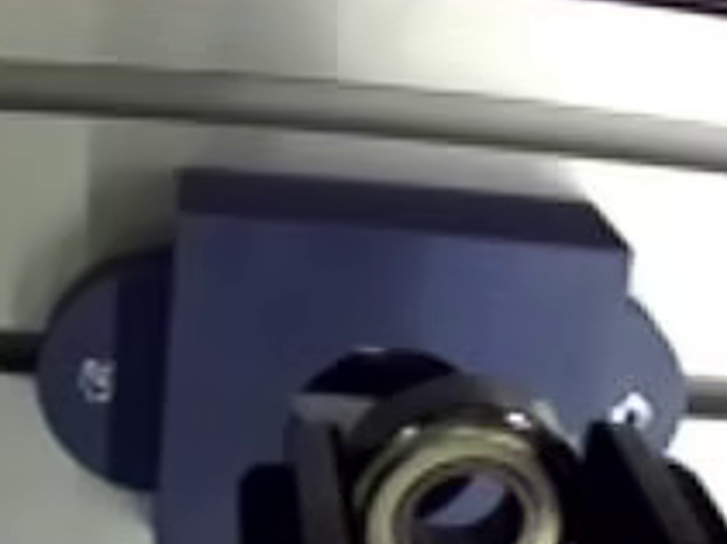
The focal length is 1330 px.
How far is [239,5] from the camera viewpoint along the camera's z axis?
21.7 cm

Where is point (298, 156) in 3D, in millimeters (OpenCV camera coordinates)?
(-11, -20, 228)

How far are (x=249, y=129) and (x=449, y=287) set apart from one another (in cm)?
4.4

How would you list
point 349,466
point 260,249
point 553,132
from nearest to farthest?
point 349,466 → point 260,249 → point 553,132

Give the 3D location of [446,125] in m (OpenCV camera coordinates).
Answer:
(0.015, -0.026, 0.234)

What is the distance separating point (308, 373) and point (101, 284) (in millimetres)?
39

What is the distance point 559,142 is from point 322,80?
45 mm

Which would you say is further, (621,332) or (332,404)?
(621,332)

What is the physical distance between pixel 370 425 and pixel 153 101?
0.078 metres

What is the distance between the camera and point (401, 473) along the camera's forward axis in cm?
17.4

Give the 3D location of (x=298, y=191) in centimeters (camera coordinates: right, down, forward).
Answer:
(-1.1, -1.3, 22.0)

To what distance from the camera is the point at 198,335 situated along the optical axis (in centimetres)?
21.1

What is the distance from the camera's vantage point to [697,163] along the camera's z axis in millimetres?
242

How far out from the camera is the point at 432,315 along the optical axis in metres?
0.215

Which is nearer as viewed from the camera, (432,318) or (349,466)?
(349,466)

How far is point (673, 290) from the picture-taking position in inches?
9.70

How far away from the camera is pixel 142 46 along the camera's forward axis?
21.7cm

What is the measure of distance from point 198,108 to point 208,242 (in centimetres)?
3.2

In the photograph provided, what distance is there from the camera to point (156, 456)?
233 millimetres

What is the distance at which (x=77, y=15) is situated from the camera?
21.4 cm

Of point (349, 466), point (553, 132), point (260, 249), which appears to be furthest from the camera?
point (553, 132)

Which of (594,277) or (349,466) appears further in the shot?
(594,277)
